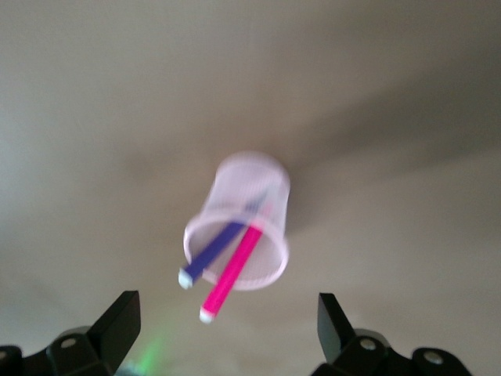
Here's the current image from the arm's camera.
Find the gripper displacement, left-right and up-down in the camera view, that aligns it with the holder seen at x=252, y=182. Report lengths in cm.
right 1.2 cm and up 5.0 cm
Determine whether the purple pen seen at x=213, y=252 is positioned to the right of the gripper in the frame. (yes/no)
no
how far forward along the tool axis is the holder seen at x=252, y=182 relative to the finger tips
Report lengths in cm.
13.9 cm
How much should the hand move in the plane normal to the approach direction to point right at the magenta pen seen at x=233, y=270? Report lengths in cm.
left 0.5 cm and down 2.9 cm
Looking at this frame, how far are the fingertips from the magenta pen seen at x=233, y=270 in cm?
11.7 cm
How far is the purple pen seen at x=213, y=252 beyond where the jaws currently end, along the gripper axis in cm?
11.1 cm
